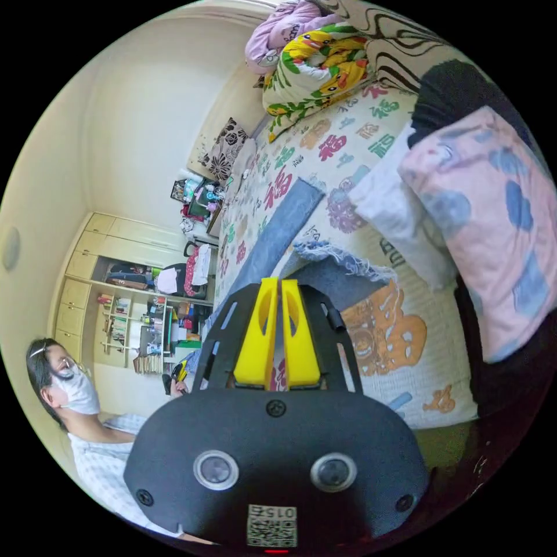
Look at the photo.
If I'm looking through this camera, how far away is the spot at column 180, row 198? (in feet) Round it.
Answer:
Somewhere near 6 ft.
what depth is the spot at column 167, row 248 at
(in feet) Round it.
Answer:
That's 8 ft.
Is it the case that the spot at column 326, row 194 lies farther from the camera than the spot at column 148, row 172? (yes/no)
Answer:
no
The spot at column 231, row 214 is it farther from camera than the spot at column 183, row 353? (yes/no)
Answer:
no
